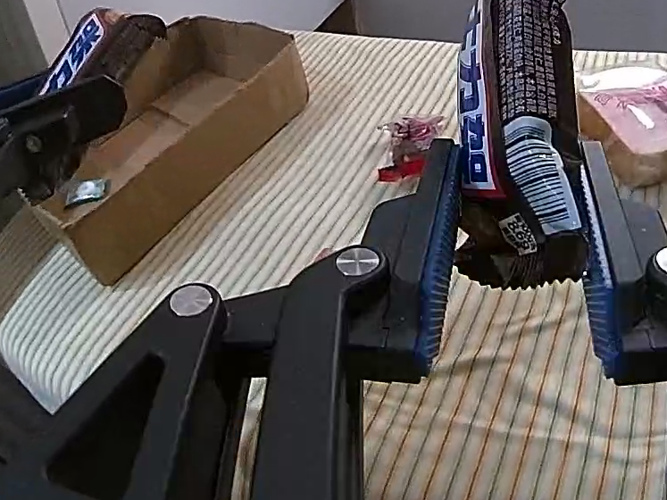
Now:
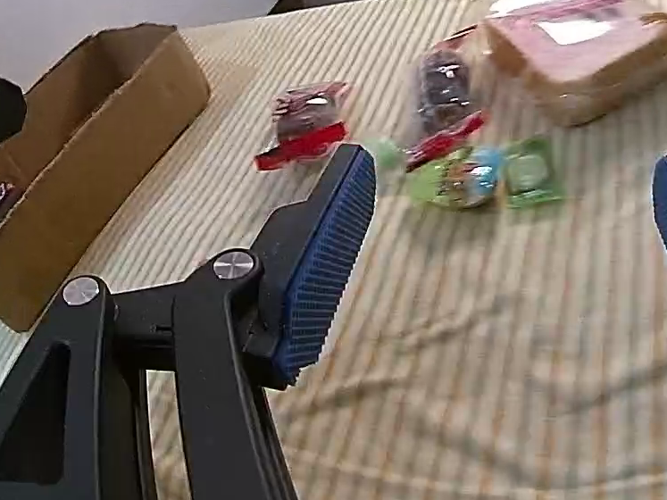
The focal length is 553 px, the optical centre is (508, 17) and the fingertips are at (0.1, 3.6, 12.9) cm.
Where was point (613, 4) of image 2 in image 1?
out of view
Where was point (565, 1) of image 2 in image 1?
[645, 89]
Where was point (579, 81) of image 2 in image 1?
[651, 155]
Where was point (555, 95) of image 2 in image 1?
[630, 163]
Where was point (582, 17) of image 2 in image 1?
[656, 105]
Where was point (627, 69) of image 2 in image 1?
out of view
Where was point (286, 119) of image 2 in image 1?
[406, 142]
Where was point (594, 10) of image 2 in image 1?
[665, 101]
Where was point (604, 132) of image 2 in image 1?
[659, 195]
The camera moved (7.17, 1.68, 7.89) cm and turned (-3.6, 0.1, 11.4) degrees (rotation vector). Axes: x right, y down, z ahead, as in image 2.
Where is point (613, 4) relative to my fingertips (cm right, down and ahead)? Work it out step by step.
In image 1: out of view, so can't triangulate
Depth ~ 30.9 cm
Right of the camera = (x - centre x) * depth / focal length = (613 - 508) * 30.9 / 553 = 5.9 cm
Down from the camera = (y - centre y) * depth / focal length = (4 - 17) * 30.9 / 553 = -0.7 cm
From the fingertips = (right, down, depth) - fingertips = (5.9, -0.7, 30.9) - (0.1, 3.6, 12.9) = (5.8, -4.3, 18.0) cm
Between the fingers? no
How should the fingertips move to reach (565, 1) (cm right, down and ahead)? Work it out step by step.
In image 1: (645, 89)
Lens distortion: small
Corrected for the turn = (645, 89) rotated by (3.6, -0.1, -11.4) degrees = (651, 26)
Shift in x = 651 - 565 = 86 px
Pixels from centre = 651 - 508 = 143 px
Depth = (focal length * move right - pixels from centre * move ahead) / shift = (553 * 7.17 - 143 * 7.89) / 86 = (3965.01 - 1128.27) / 86 = 2836.74 / 86 = 33.0 cm
Right of the camera = (x - centre x) * depth / focal length = (565 - 508) * 33.0 / 553 = 3.4 cm
Down from the camera = (y - centre y) * depth / focal length = (1 - 17) * 33.0 / 553 = -1.0 cm
From the fingertips = (right, down, depth) - fingertips = (3.4, -1.0, 33.0) - (0.1, 3.6, 12.9) = (3.3, -4.6, 20.1) cm
Between the fingers? no
